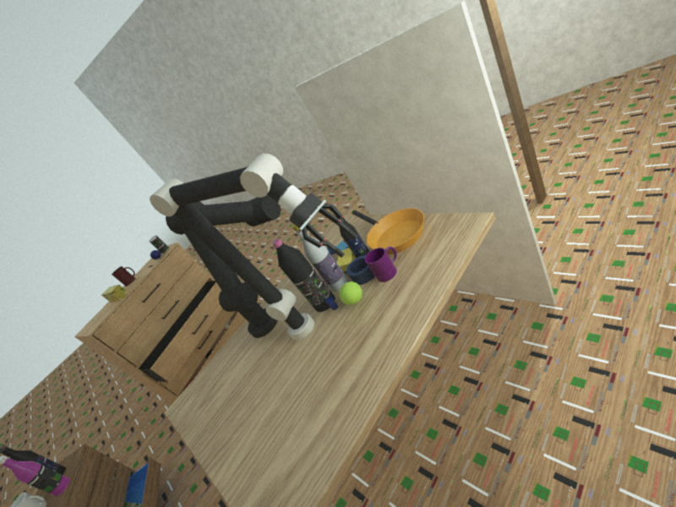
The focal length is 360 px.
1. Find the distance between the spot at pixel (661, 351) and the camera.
1.28 m
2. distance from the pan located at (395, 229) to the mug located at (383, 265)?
0.29 m
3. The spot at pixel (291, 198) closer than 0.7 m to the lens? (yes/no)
no
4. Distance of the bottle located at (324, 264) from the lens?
1.26 m
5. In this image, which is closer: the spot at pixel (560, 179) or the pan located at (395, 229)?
the pan located at (395, 229)
